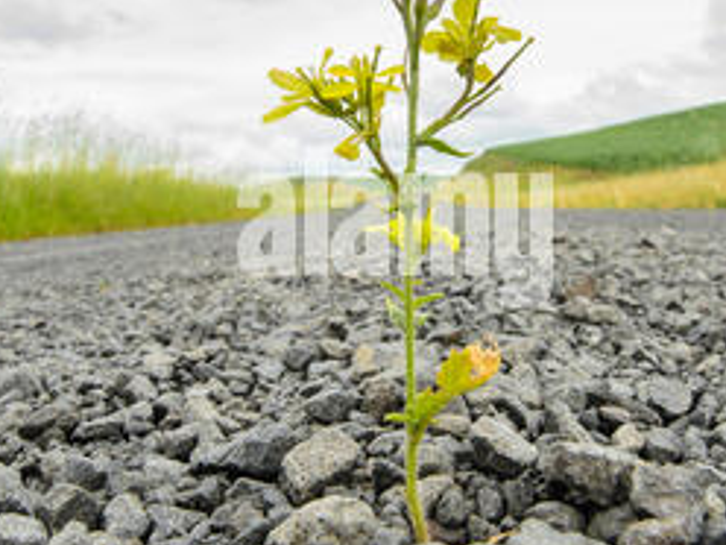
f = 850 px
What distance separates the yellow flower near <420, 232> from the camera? 0.17 meters.
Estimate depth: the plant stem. Estimated at 0.16 meters.
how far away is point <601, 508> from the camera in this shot I'd say 0.19 meters.
